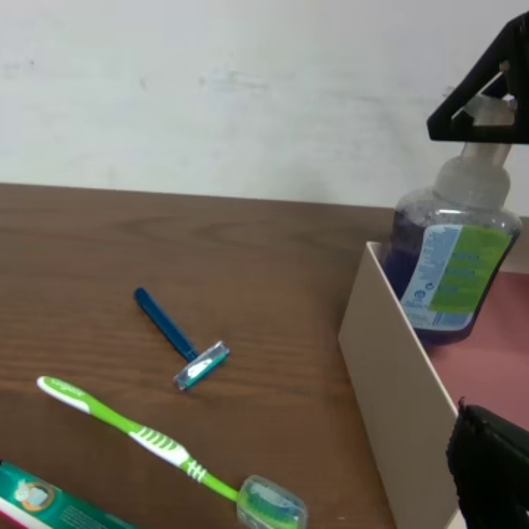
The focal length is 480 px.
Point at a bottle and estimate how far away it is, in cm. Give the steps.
Pixel: (456, 229)
Opposite edges: (395, 209), (500, 261)
Span in pixels = √((500 - 395)² + (261 - 209)²) = 117 px
True span ≈ 7.2 cm
Depth = focal length × true span / span in pixels = 480 × 7.2 / 117 = 29.5 cm
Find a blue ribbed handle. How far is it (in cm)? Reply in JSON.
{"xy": [149, 306], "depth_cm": 39.1}
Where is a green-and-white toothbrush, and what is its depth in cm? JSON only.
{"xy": [271, 507], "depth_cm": 24.0}
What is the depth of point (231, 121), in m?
0.57
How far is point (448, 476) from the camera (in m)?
0.20
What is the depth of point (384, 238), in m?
0.57
